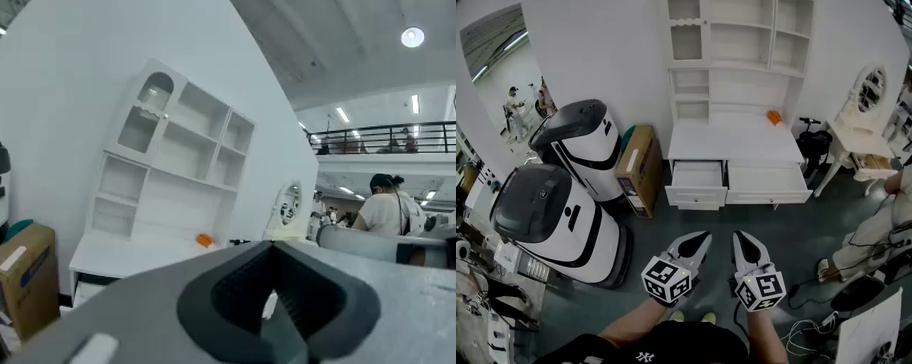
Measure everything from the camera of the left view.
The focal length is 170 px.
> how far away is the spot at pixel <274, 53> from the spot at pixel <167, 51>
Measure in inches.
176.7 in
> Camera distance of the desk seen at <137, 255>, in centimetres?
89.2 cm
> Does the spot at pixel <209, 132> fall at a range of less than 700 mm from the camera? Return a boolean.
False
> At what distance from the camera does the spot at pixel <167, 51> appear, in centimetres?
111.1 cm
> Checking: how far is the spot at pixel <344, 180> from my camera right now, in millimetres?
4669 mm
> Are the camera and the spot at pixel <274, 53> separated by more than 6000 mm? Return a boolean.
False
